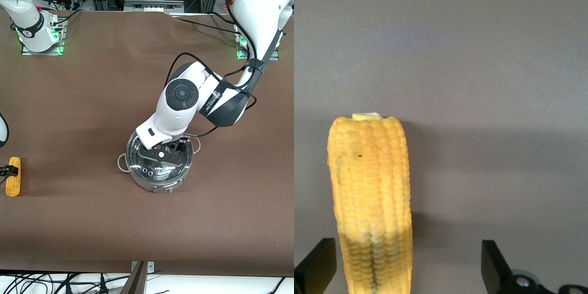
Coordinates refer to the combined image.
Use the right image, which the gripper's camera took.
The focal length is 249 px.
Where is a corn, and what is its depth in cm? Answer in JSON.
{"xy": [370, 212], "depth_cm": 14.3}
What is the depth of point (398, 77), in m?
0.169
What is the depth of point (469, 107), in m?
0.174
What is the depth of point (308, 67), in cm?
16.7
